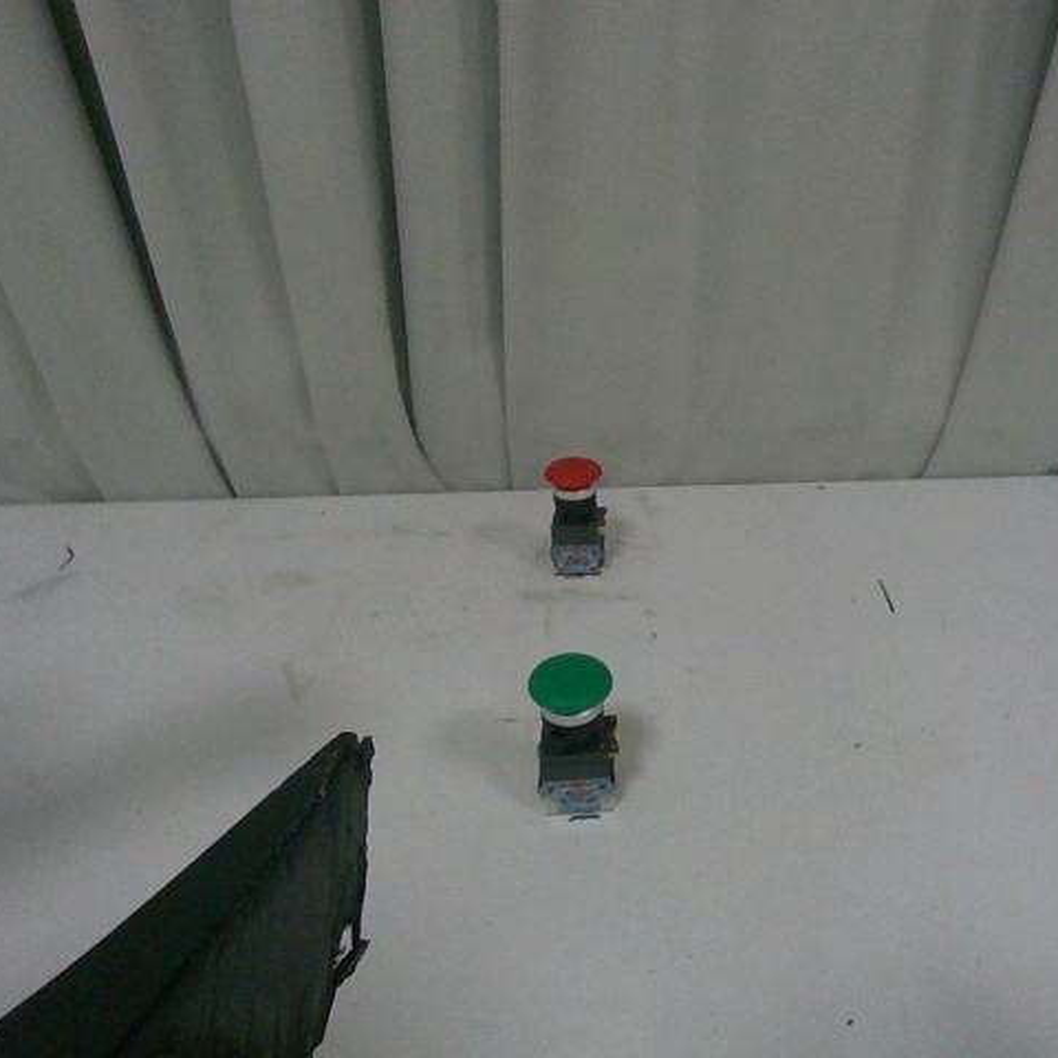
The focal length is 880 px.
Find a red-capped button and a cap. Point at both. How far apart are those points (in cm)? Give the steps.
Red-capped button: pixel (574, 472), depth ≈ 57.5 cm
Cap: pixel (569, 684), depth ≈ 40.0 cm
Offset in the image plane ≈ 11.0 cm
Depth offset = 57.5 - 40.0 = 17.5 cm
Total distance = sqrt(offset in the image plane^2 + depth offset^2) = sqrt(11.0^2 + 17.5^2) = 20.7 cm
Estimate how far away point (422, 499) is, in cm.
70.2
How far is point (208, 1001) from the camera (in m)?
0.068
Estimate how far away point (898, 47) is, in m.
0.514
